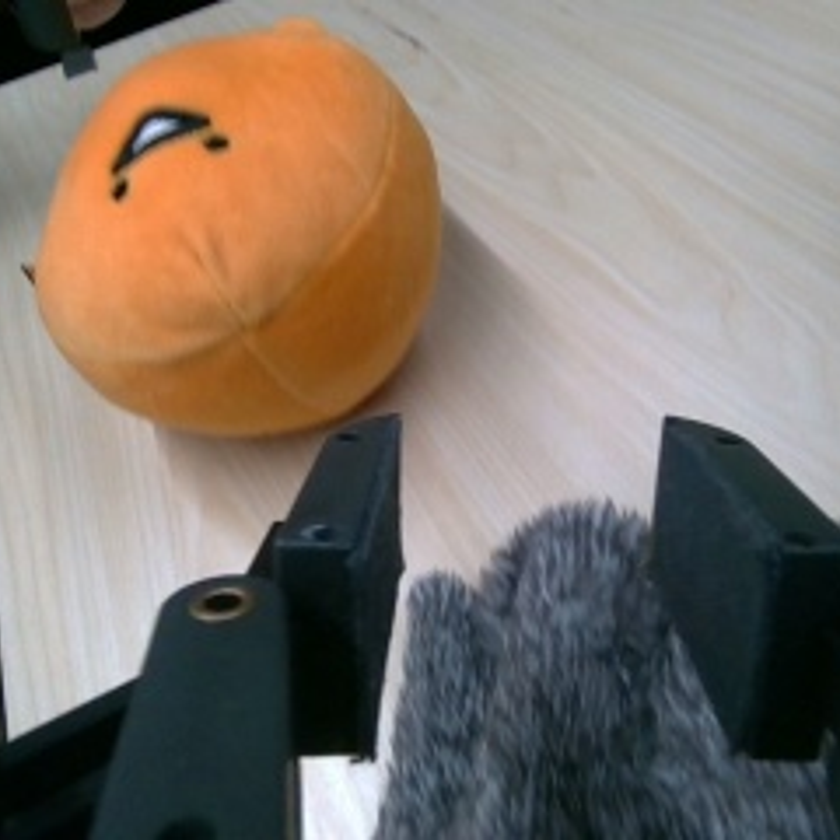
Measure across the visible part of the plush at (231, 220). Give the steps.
True size ≈ 10.4 cm
Edges: (64, 167), (430, 285)
Size in pixels = √((430 − 64)² + (285 − 167)²) = 385 px
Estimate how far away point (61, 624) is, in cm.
21.9
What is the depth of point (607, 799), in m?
0.139
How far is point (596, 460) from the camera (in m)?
0.222
